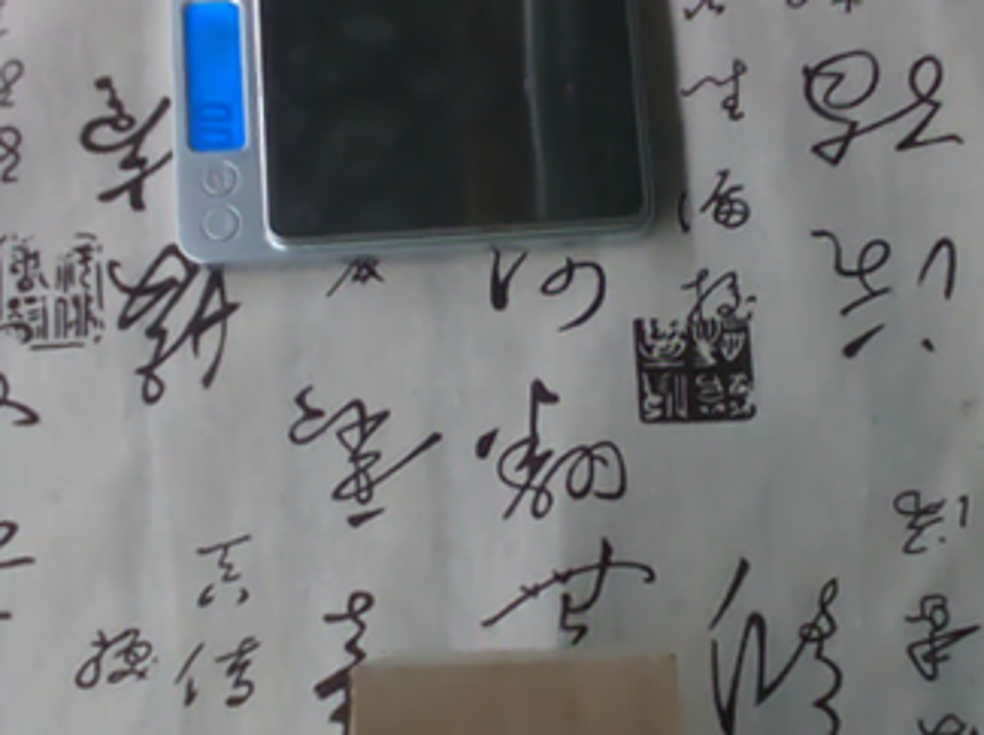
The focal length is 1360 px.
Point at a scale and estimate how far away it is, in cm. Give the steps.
Pixel: (431, 55)
Edges: (181, 84), (640, 51)
Size in pixels = √((640 − 181)² + (84 − 51)²) = 460 px
True size ≈ 12.1 cm
Depth = focal length × true size / size in pixels = 1360 × 12.1 / 460 = 35.8 cm
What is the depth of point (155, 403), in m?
0.354
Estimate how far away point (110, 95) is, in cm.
36.7
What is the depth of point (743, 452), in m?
0.353
